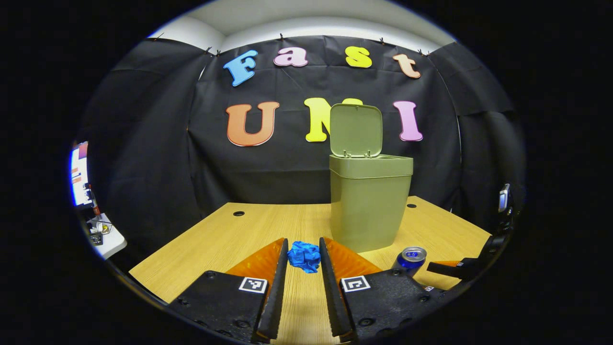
(1) Estimate the distance from the camera to the point at [323, 186].
A) 39 centimetres
B) 79 centimetres
Solution: B
(2) How do the point at [339, 165] and the point at [416, 88] compare, which is closer to the camera?
A) the point at [416, 88]
B) the point at [339, 165]
Solution: B
(3) For my depth test, please say which of the point at [346, 164] and the point at [289, 73] is the farther object.
A) the point at [289, 73]
B) the point at [346, 164]
Solution: A
